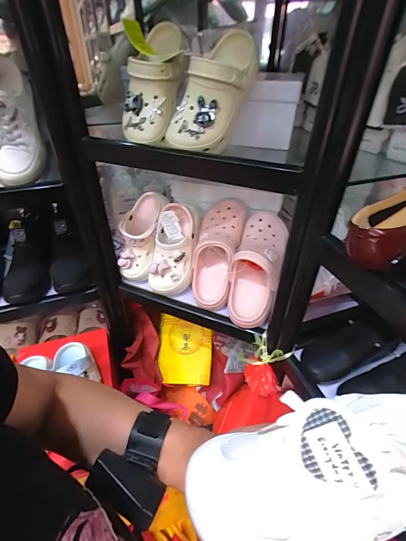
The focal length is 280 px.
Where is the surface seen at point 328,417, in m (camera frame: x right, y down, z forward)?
(0.091, 0.106, 0.205)

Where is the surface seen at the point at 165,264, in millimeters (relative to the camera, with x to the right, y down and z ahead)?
(-89, -13, 676)

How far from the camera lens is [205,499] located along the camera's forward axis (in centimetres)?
21.6

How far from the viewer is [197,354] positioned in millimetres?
836

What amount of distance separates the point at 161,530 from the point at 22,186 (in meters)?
0.960

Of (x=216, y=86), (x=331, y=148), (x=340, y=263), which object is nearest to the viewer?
(x=331, y=148)

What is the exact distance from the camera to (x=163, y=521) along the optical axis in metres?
0.806

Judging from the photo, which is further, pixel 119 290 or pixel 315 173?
pixel 119 290

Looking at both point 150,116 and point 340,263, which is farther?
point 150,116

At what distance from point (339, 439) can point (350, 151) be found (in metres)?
0.317

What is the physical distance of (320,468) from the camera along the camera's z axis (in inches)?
7.82

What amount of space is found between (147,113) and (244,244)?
1.057 ft

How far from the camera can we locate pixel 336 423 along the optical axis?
20.0 cm

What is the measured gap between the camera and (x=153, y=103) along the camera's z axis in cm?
49.2

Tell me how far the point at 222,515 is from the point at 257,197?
621 mm

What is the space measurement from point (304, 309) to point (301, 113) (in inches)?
19.40

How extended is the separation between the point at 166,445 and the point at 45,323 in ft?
2.498

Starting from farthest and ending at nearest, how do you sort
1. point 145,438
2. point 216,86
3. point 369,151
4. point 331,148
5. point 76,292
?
point 76,292
point 369,151
point 216,86
point 331,148
point 145,438

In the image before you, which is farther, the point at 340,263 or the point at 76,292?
the point at 76,292

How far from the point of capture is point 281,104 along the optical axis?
1.755 feet

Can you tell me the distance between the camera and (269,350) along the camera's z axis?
23.55 inches

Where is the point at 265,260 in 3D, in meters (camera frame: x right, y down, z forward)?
(0.129, -0.020, 0.585)

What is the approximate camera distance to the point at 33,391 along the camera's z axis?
27.2 cm
